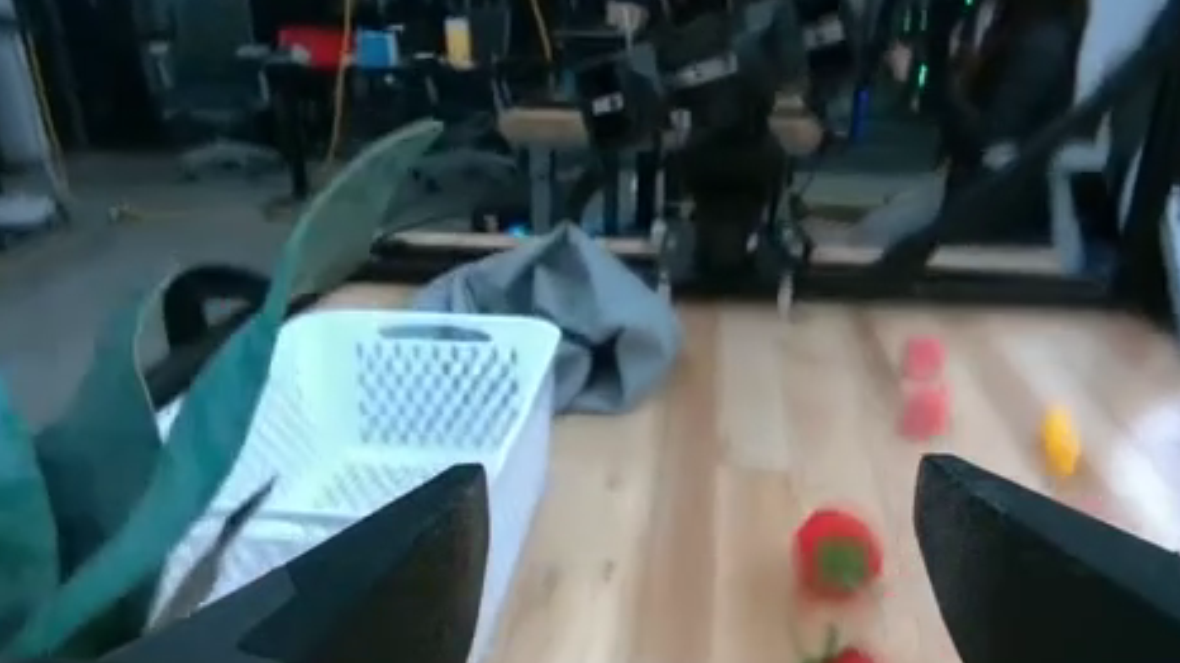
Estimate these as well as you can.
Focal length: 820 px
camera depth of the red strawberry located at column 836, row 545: 358 mm
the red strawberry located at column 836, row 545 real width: 36 mm
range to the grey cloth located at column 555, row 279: 598 mm
